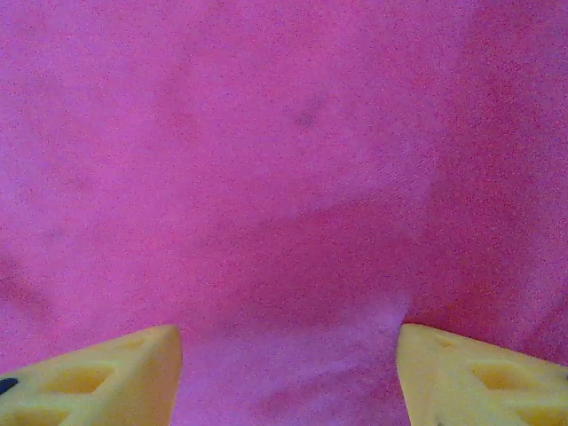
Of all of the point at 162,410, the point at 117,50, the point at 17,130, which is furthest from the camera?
the point at 17,130

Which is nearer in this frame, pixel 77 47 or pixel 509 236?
pixel 509 236

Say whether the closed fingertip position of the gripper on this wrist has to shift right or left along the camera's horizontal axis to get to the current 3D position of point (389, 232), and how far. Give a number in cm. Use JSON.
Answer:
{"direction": "right", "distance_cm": 2.7}

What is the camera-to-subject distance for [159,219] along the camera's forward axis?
0.400 ft

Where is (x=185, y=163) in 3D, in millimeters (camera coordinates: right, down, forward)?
(-34, -15, 114)

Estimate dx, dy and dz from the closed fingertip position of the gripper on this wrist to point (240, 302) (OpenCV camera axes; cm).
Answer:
(-1.6, -0.5, 2.0)

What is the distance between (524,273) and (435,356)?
3.2cm

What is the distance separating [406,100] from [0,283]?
0.19 metres

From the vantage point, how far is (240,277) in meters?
0.11

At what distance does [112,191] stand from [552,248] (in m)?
0.14

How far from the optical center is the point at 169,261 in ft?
0.40

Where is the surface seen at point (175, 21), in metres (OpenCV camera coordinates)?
(-0.036, -0.060, 0.109)

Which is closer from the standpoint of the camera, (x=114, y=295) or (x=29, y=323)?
(x=114, y=295)

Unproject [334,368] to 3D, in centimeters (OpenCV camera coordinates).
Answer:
(1.4, 4.8, 10.4)

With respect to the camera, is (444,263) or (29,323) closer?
(444,263)

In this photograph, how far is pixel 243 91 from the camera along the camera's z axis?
0.339 ft

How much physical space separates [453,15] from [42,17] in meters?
0.14

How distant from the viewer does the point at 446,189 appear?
0.282 feet

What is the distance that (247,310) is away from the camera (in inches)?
4.45

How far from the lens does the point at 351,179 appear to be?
0.10m

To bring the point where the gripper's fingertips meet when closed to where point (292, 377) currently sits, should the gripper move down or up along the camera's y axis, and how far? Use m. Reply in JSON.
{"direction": "down", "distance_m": 0.018}

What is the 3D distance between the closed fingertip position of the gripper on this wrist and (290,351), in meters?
0.02

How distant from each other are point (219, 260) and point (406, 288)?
0.06 m

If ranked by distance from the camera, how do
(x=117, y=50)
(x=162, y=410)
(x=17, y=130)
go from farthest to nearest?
(x=17, y=130) > (x=117, y=50) > (x=162, y=410)

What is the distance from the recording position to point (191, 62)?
10.9cm

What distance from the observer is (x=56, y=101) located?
13.3cm

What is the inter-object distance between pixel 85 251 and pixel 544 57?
0.522 feet
